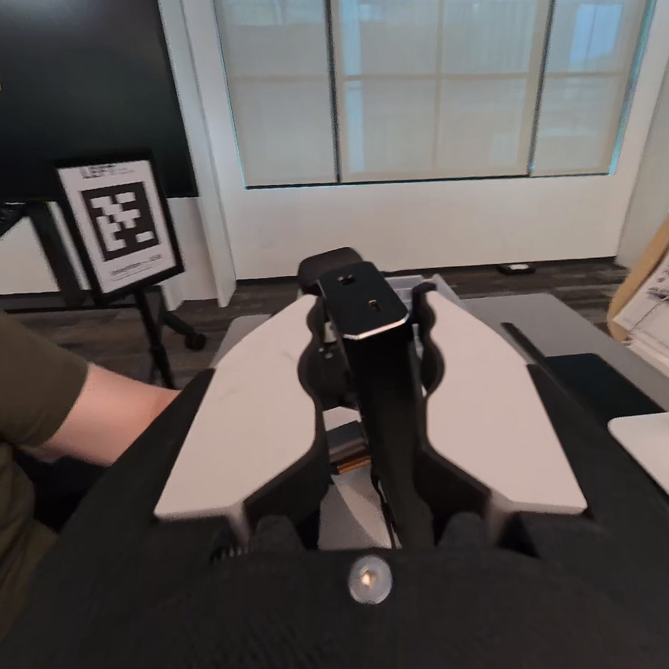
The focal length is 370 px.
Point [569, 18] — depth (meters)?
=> roughly 2.345 meters
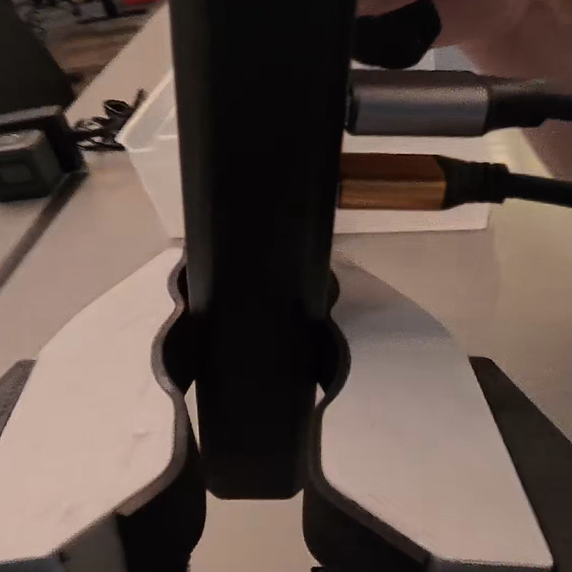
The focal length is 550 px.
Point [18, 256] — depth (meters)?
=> roughly 0.510 meters
